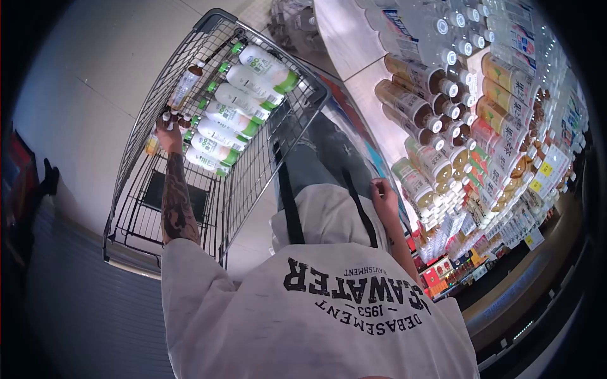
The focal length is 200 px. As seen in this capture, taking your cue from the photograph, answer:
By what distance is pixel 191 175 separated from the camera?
762mm

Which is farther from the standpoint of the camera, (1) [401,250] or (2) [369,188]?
(2) [369,188]

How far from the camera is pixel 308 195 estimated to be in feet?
1.515

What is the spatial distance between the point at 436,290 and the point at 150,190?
15.688 ft

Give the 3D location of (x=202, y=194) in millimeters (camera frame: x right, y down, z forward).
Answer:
(-422, -5, 764)

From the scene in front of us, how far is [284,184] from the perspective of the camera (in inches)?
20.01

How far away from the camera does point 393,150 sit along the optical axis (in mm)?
613

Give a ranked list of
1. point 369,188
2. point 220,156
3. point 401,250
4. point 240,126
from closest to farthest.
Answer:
point 401,250 → point 369,188 → point 240,126 → point 220,156

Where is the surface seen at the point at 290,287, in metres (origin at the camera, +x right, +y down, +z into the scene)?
(-0.013, 0.117, 0.227)

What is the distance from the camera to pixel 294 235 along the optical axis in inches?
16.56

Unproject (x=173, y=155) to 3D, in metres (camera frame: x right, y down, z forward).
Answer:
(-0.328, -0.103, 0.418)

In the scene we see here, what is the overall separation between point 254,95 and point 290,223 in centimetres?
44.7

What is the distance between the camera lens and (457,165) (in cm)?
47.3

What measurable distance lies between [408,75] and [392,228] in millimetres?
382

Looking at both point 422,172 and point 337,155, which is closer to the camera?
point 422,172

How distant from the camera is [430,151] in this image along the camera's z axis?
510 mm

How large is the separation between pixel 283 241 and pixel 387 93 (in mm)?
428

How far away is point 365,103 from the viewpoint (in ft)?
1.498

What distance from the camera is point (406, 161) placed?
656 mm

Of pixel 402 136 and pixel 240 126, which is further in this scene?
pixel 240 126

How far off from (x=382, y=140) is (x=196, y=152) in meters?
0.715

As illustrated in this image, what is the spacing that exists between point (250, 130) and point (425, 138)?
590 millimetres

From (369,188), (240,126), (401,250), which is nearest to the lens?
(401,250)
